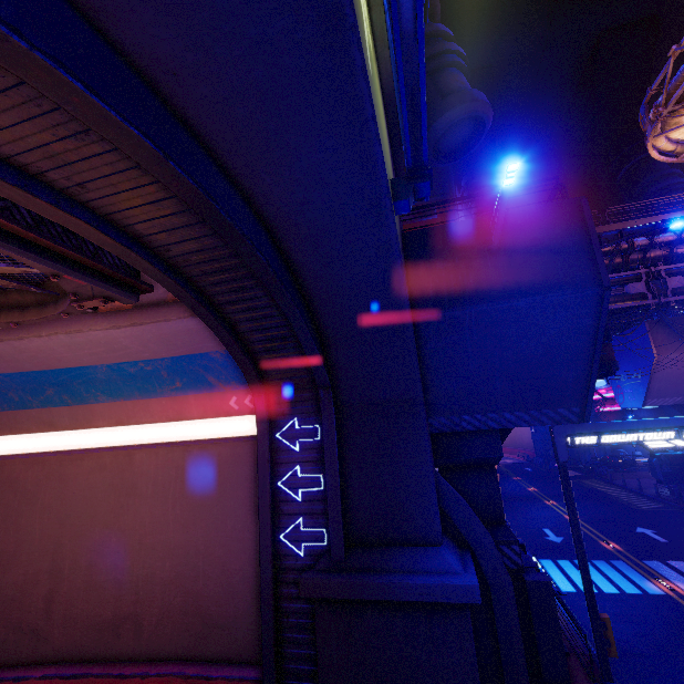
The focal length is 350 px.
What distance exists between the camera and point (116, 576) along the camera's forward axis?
11321 mm

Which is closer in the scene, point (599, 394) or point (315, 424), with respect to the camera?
point (315, 424)

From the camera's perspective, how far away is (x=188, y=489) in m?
11.7

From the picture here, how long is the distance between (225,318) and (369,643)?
8.94 m

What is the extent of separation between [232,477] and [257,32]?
11.2 meters

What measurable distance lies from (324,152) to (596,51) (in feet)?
277

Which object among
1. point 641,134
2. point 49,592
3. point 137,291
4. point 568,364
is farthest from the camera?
point 641,134

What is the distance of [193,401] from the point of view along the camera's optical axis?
11716mm

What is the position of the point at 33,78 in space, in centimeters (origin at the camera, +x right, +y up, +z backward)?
(-279, 239, -318)

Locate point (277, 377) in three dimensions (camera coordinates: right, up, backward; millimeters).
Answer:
(-1989, -1105, -10798)

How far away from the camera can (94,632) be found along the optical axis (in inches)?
434

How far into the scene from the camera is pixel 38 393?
11.9 m

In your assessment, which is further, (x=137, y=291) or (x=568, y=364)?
(x=568, y=364)

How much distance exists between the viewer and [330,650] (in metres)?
8.96

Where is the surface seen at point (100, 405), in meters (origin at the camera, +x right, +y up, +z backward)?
(-8.30, -2.19, -12.02)

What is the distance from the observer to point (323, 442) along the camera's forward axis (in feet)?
33.7

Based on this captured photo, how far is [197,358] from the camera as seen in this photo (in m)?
10.9

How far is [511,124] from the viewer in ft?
251

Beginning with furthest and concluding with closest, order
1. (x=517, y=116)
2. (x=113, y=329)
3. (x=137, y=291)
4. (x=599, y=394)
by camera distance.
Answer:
1. (x=517, y=116)
2. (x=599, y=394)
3. (x=113, y=329)
4. (x=137, y=291)

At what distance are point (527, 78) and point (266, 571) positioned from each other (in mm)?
86984

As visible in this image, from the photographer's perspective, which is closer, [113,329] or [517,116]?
[113,329]

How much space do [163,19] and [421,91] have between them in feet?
11.9

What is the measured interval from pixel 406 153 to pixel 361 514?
8.96 m
